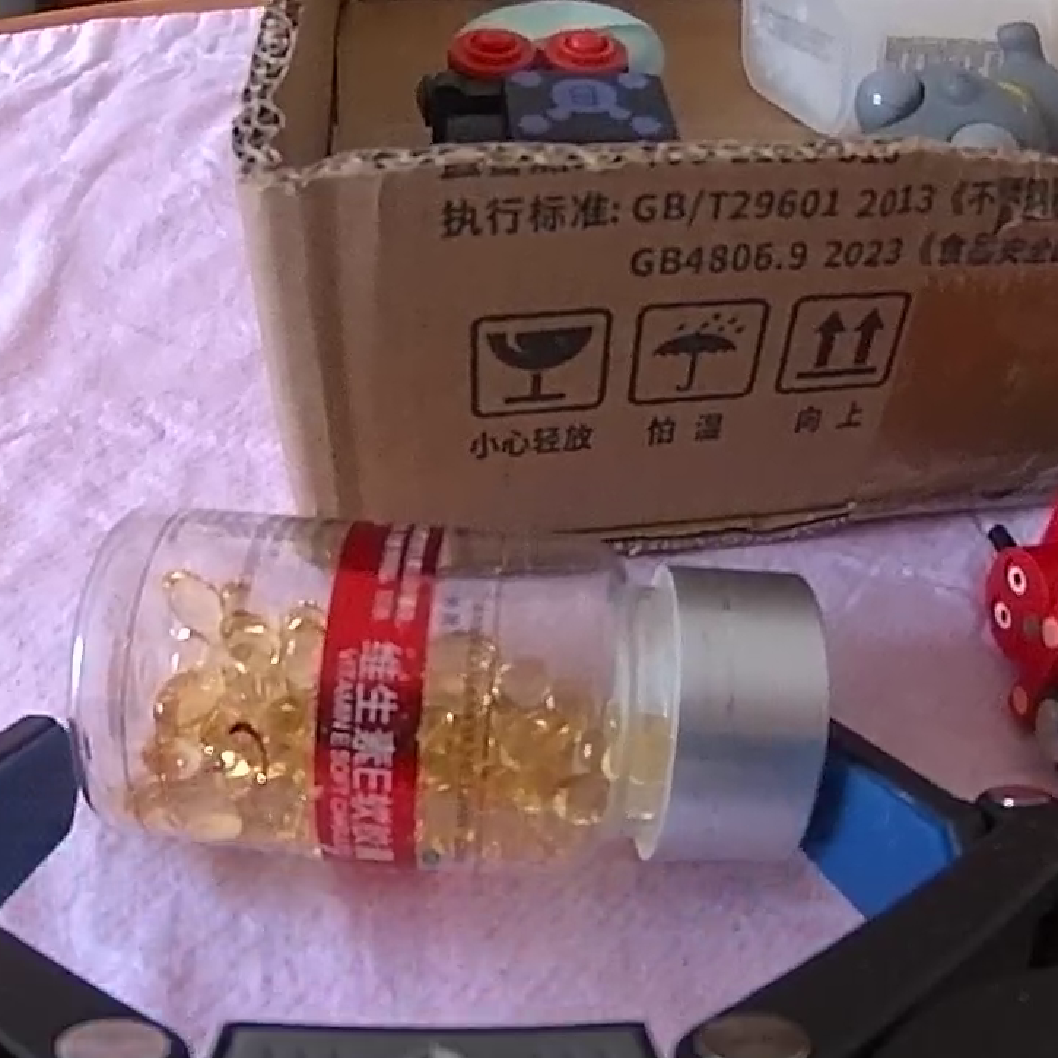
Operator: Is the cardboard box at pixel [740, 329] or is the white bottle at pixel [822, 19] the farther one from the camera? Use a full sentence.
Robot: Of the cardboard box at pixel [740, 329] and the white bottle at pixel [822, 19], the more remote from the camera is the white bottle.
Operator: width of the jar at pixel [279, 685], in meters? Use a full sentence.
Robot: The jar at pixel [279, 685] is roughly 0.04 m across.
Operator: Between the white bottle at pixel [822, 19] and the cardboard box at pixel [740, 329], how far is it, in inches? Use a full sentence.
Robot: The actual distance between the cardboard box at pixel [740, 329] and the white bottle at pixel [822, 19] is close to 6 in.
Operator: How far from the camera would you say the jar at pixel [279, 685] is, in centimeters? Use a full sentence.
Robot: Measured from the camera, the jar at pixel [279, 685] is 12 cm away.
